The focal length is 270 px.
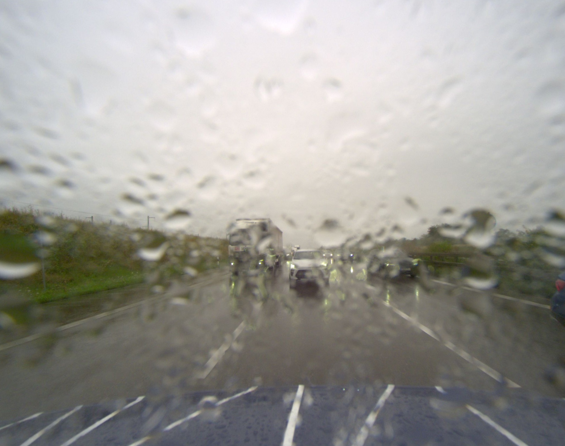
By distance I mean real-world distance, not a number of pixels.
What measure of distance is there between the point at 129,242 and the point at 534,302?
1069 inches

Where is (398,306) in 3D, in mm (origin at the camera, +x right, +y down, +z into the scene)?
(3328, 2376, 7170)

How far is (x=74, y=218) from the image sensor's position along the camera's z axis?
74.6 feet

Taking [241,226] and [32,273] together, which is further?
[241,226]

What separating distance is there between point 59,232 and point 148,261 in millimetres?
5837

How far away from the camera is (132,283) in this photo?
14.5m

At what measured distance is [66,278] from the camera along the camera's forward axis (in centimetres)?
1451

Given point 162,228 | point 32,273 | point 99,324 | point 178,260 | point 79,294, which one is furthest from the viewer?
point 162,228

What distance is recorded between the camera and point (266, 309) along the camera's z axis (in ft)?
24.4

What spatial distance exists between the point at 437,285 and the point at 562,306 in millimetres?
8070

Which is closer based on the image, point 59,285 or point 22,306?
point 22,306

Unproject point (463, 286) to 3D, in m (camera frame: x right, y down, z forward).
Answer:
(7.56, 2.61, 10.30)

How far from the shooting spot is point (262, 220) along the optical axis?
67.6 feet

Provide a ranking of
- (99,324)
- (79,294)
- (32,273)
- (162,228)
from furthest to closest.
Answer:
(162,228)
(32,273)
(79,294)
(99,324)

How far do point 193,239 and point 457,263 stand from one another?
3396cm

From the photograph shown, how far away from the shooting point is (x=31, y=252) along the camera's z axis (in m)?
14.2

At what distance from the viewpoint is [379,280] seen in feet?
41.8

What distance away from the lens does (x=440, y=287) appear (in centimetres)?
1015

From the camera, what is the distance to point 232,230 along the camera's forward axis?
716 inches

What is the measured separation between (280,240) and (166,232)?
604 inches

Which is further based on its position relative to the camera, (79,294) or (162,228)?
(162,228)

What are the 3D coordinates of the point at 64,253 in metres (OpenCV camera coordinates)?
(-12.55, 1.84, 16.32)

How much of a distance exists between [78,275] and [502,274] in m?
20.2
